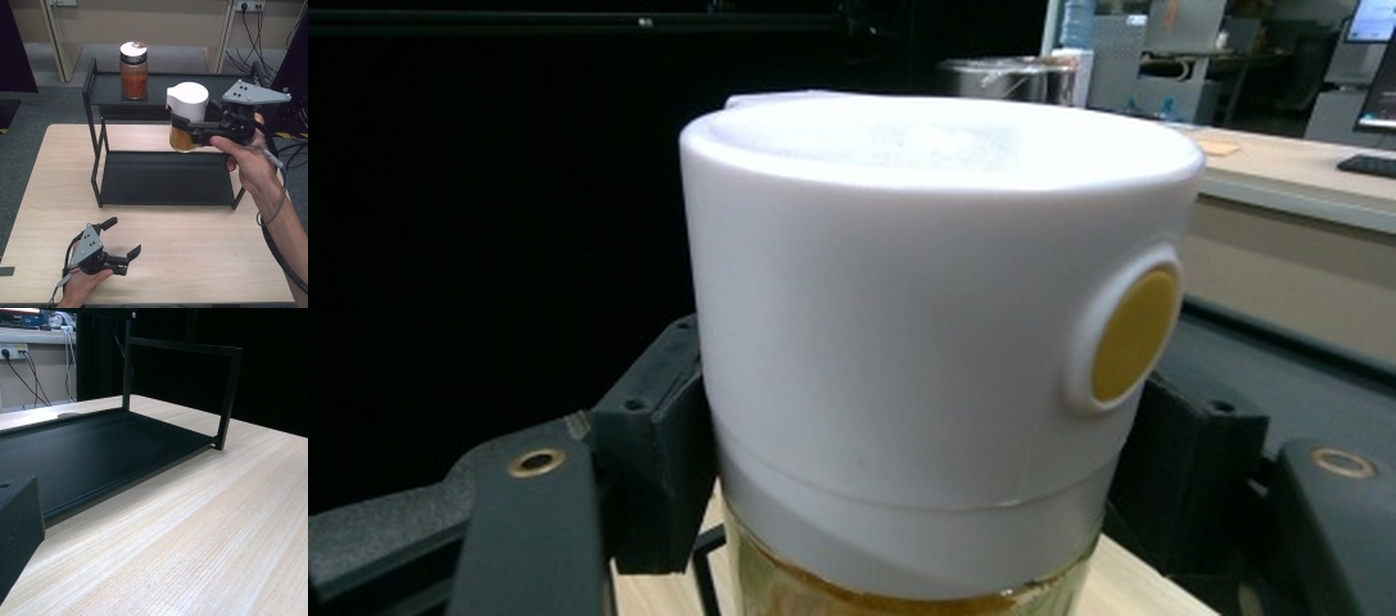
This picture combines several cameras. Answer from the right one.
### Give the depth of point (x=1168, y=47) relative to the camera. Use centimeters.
481.8 cm

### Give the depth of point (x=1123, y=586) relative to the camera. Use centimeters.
49.5 cm

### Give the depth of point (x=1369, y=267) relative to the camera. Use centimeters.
120.6 cm

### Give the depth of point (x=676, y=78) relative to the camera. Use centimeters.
128.5 cm

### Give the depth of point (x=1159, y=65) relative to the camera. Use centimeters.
492.4 cm

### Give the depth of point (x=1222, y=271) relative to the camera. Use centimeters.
142.9 cm

